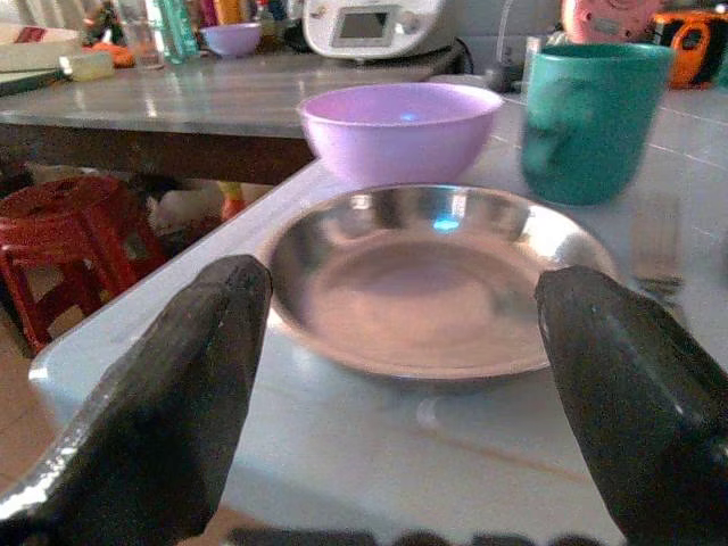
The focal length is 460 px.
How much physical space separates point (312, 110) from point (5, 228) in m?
0.949

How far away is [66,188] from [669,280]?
122.0 centimetres

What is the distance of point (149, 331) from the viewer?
0.222ft

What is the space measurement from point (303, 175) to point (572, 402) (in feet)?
1.058

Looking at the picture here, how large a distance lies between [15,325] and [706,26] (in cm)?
153.6

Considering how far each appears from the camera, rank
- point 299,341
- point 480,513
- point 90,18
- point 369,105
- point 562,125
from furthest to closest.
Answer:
point 90,18 > point 369,105 > point 562,125 > point 299,341 > point 480,513

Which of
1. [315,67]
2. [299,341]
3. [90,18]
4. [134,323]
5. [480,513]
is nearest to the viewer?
[480,513]

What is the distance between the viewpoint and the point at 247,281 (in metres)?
0.086

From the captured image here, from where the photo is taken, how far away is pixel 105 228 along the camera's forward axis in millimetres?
993

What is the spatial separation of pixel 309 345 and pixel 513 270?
127 mm

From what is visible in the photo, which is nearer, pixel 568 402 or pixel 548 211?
pixel 568 402

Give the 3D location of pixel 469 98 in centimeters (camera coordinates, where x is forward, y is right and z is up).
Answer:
(36.4, 8.4, 13.4)

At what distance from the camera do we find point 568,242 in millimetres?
234

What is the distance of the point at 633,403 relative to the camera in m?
0.066

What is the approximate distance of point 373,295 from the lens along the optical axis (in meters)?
0.233

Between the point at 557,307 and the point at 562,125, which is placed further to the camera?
the point at 562,125

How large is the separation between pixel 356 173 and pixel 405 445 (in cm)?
19.7

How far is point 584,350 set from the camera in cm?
8.0

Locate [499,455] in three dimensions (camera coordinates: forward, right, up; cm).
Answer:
(15.4, 4.6, -6.4)

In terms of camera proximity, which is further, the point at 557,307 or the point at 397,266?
the point at 397,266

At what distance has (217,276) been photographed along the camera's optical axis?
8.4 cm

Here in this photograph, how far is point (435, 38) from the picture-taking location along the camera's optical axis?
84.2 centimetres

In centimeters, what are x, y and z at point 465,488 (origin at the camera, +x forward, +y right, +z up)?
(14.5, 3.3, -7.0)
